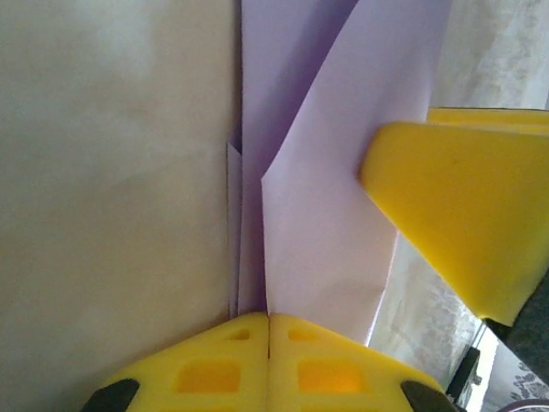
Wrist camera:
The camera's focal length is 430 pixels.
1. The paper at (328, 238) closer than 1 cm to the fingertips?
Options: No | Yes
No
